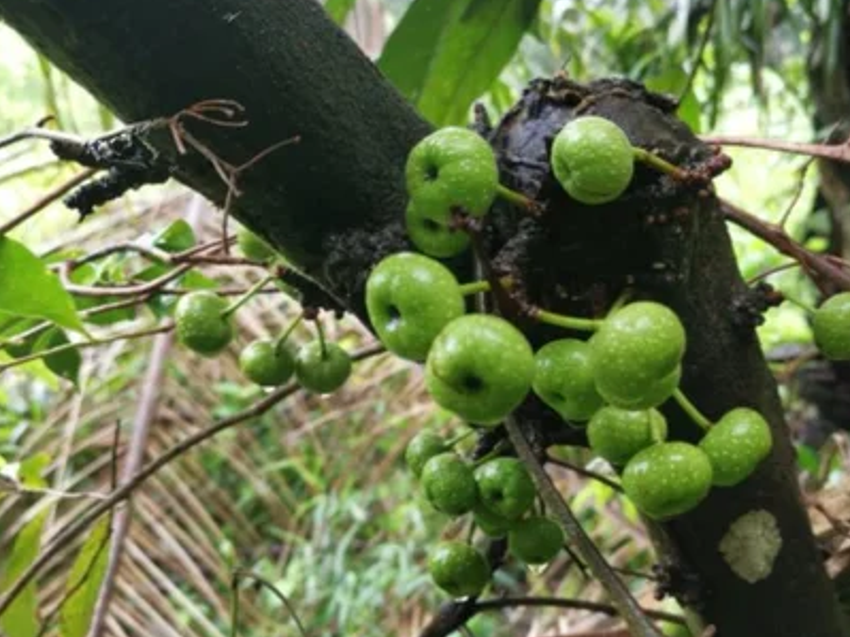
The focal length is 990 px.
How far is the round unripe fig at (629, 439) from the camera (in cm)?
35.0
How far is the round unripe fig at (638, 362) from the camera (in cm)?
30.9
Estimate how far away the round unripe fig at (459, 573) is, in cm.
45.7
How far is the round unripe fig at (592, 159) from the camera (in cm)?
31.9
